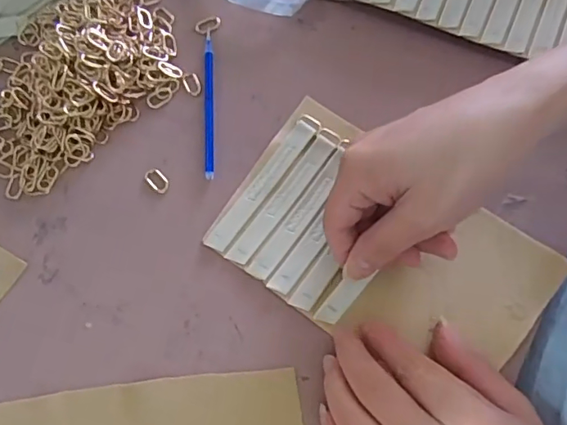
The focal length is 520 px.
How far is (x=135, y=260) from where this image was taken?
30.7cm

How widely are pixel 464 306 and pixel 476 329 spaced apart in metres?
0.015

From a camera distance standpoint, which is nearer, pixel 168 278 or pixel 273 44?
pixel 168 278

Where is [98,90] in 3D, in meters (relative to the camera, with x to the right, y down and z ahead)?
(-0.117, -0.078, 0.320)

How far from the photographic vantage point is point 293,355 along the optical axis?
0.297m

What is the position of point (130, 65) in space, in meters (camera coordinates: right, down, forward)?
(-0.100, -0.096, 0.330)

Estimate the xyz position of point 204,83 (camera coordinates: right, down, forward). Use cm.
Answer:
(-5.3, -8.7, 34.4)

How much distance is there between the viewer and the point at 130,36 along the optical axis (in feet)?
1.114

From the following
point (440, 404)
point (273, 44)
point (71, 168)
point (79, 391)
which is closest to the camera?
point (440, 404)

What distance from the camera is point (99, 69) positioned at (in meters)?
0.321

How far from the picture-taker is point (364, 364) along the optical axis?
0.268 meters

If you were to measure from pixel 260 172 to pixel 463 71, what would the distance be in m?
0.151

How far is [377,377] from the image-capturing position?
0.845 feet

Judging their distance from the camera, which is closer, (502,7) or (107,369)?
(107,369)

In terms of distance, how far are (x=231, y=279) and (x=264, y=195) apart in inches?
2.23

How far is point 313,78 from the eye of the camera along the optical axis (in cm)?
35.6

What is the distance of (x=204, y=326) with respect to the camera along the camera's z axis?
30.0cm

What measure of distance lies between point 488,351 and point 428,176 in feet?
0.406

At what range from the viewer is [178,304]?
303 mm

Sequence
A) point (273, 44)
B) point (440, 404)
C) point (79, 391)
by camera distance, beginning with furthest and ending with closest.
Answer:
point (273, 44) → point (79, 391) → point (440, 404)

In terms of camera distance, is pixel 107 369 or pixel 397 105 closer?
pixel 107 369

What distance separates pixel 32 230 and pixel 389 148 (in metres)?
0.216

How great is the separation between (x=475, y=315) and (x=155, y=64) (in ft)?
0.833
